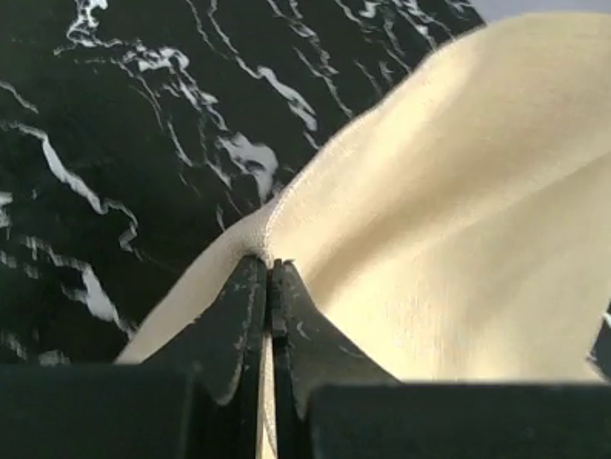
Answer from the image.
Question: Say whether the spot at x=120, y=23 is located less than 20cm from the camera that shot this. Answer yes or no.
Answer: no

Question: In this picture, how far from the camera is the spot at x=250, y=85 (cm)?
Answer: 37.8cm

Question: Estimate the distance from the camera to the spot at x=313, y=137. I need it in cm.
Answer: 39.5cm

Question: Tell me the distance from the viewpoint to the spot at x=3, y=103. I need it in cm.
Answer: 30.2cm

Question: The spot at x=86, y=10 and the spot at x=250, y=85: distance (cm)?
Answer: 10.7cm

